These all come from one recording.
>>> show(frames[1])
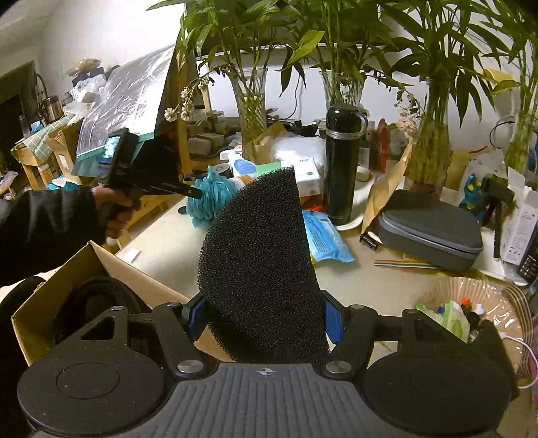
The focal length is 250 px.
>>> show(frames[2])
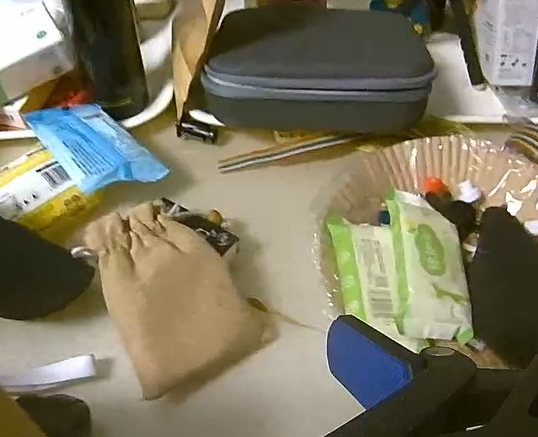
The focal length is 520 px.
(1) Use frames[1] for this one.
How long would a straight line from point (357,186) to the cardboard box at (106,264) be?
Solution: approximately 0.593 m
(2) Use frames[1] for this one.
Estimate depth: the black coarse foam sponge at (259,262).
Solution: approximately 0.111 m
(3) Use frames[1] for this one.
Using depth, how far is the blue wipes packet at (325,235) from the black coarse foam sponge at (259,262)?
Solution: approximately 0.340 m
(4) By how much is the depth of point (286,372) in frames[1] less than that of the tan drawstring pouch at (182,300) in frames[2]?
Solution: 0.284 m
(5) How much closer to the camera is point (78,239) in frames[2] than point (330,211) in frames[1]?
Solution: 0.093 m
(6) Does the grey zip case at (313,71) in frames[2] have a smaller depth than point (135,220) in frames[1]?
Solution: yes
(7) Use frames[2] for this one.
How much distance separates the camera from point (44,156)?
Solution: approximately 0.418 m
